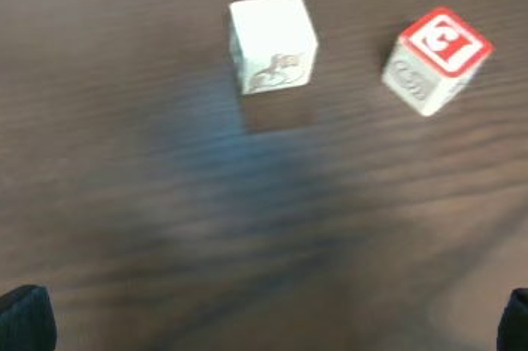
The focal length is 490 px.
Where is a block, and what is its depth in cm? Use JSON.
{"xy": [440, 53], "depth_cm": 20.2}
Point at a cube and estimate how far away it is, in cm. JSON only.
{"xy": [274, 44], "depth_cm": 19.7}
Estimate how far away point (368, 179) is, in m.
0.205
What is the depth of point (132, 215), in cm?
18.9
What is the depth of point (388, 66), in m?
0.220
